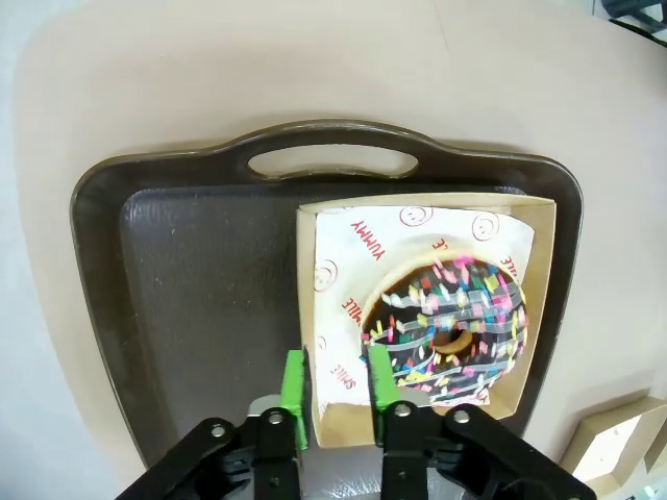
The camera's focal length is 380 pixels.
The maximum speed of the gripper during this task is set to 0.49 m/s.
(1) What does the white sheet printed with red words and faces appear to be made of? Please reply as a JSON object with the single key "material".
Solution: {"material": "paper"}
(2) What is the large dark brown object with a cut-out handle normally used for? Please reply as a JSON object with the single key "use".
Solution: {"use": "carrying or serving food and other items"}
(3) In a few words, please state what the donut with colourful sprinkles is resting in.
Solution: In an open box
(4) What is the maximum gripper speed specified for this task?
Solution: The maximum gripper speed is 0.49 m/s.
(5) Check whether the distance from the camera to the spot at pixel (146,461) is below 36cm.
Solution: yes
